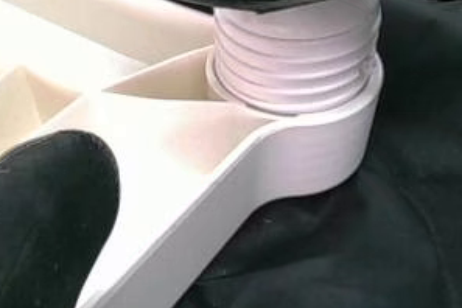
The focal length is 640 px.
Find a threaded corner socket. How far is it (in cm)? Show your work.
Pixel: (293, 70)
Edge pixels: (206, 66), (375, 50)
Size in pixels = √((375 − 206)² + (66 − 50)²) = 170 px
True size ≈ 5.5 cm
Distance from the camera = focal length × true size / size in pixels = 640 × 5.5 / 170 = 20.7 cm
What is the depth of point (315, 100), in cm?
20.0
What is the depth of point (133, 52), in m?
0.252
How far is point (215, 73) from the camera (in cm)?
21.1
